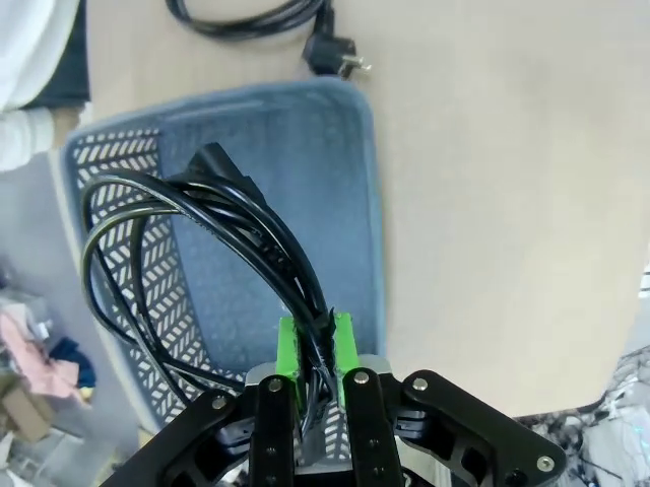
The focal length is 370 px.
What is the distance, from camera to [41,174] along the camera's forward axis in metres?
1.45

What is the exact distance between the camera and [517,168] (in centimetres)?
28.9

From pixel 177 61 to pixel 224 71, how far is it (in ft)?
0.18

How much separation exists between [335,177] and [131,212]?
0.693 feet

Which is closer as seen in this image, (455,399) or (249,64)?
(455,399)

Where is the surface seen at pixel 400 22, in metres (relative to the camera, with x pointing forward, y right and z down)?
(0.262, 0.062, -0.187)

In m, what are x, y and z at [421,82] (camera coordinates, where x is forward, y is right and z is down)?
(0.278, 0.079, -0.138)

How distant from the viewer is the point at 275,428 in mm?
85

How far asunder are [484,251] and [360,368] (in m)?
0.26

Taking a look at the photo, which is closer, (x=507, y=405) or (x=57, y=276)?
(x=507, y=405)

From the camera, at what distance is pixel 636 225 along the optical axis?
282mm

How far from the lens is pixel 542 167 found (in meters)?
0.28

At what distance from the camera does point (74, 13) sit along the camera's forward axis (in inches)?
11.20

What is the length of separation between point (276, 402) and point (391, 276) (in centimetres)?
26.3

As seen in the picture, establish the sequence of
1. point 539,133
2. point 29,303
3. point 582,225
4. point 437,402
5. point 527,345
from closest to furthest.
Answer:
point 437,402 < point 539,133 < point 582,225 < point 527,345 < point 29,303

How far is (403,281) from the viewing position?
34.7 centimetres

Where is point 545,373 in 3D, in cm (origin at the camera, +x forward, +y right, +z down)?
(36.1, 25.6, 14.6)

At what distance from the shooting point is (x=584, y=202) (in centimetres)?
28.7

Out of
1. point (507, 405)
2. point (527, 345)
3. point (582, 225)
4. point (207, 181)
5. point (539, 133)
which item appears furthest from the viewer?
point (507, 405)

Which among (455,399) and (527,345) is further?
(527,345)

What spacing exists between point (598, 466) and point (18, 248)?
334.9 centimetres

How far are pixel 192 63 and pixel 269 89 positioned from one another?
17.7cm

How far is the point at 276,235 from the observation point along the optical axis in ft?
0.43
